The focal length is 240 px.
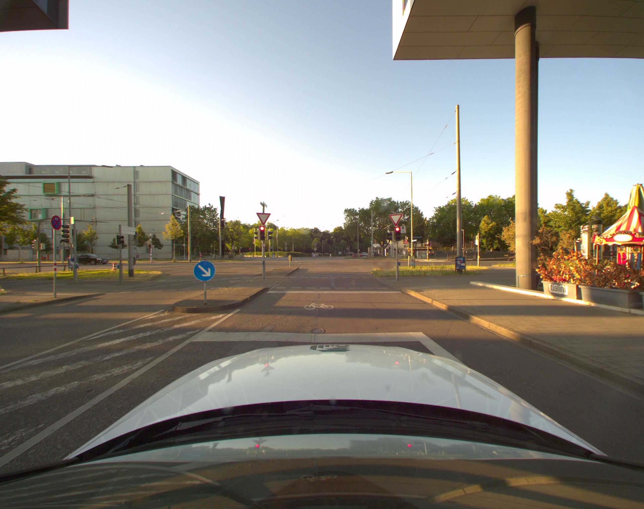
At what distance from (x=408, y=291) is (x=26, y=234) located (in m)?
56.7

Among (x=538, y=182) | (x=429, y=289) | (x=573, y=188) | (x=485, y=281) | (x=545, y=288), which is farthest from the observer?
(x=573, y=188)

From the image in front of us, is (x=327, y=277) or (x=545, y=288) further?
(x=327, y=277)

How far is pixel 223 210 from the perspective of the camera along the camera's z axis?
233 feet

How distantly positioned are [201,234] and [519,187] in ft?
210

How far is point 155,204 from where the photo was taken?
225 feet

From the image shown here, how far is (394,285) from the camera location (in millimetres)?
12121

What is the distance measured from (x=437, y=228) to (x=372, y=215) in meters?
20.1

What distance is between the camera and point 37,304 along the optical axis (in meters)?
8.41

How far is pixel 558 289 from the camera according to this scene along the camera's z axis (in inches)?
283

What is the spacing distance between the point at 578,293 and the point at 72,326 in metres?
13.0

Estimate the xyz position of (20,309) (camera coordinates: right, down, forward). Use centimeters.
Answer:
(-1007, 184, 793)

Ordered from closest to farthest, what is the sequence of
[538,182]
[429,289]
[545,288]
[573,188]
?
[545,288] < [429,289] < [538,182] < [573,188]

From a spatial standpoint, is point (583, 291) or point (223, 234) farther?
point (223, 234)

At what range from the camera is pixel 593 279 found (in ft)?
20.6

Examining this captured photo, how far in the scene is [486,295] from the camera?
8.12 meters

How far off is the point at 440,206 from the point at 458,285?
70.2 m

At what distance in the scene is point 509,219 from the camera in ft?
34.7

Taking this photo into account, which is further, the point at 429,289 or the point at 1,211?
the point at 1,211

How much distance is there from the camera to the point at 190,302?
23.7ft

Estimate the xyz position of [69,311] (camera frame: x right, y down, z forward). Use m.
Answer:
(-7.87, 1.75, 7.39)

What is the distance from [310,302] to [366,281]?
6711mm

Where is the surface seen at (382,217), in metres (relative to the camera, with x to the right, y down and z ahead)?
(14.80, -9.38, 63.71)
